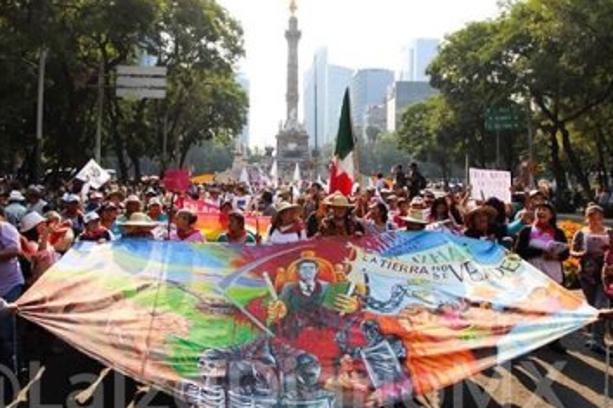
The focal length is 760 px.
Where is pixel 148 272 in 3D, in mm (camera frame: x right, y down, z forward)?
(-1274, 548, 6114)

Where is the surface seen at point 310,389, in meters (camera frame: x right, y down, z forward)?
(0.03, 1.32, 5.50)

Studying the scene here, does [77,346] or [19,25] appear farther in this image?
[19,25]

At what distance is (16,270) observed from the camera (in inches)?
269

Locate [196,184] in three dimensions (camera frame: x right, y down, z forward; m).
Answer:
(-4.54, -0.83, 31.31)

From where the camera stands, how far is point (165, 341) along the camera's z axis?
221 inches

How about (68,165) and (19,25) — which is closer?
(19,25)

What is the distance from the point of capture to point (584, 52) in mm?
25844

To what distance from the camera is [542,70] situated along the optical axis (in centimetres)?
2978

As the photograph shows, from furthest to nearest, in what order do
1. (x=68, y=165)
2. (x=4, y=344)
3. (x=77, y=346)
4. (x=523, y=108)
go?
(x=523, y=108) > (x=68, y=165) > (x=4, y=344) > (x=77, y=346)

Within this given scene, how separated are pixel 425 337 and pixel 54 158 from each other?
120ft

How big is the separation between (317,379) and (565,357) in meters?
3.90

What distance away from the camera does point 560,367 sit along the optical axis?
7946mm

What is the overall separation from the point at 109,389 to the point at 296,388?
211cm

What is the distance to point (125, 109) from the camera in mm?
44498

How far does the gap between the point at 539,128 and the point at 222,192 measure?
1090 inches

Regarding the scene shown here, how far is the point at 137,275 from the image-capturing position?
239 inches

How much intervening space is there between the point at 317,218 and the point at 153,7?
20491mm

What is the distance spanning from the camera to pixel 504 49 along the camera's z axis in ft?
132

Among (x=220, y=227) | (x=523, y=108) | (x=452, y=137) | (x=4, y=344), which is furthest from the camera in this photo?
(x=452, y=137)

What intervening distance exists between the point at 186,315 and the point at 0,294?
198 centimetres

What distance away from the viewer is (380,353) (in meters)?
5.79

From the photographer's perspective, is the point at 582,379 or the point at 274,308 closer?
the point at 274,308
